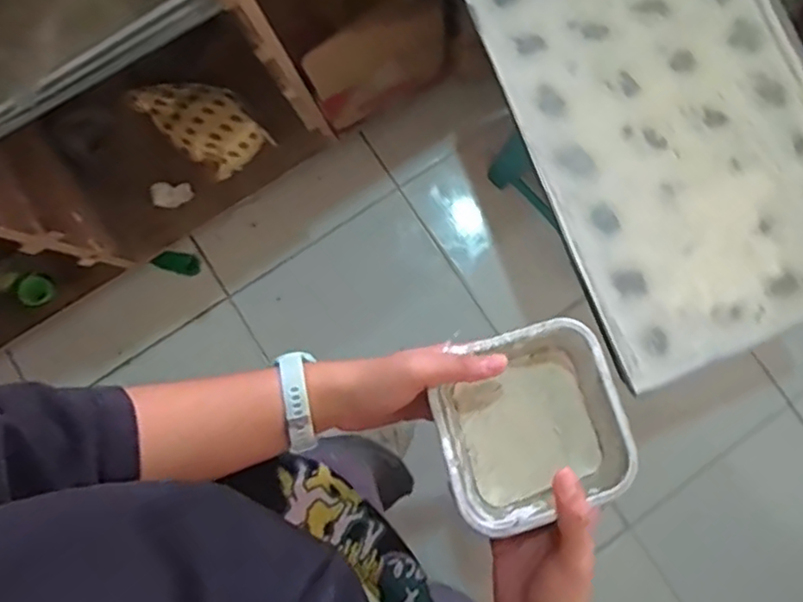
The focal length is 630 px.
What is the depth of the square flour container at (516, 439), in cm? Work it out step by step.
Edge pixels: (495, 335), (549, 524)
True size: about 13.9 cm
Size in the image = sqrt((549 - 495)^2 + (524 - 335)^2) = 197 px
Distance from the camera = focal length * true size / size in the image = 630 * 13.9 / 197 = 44.5 cm
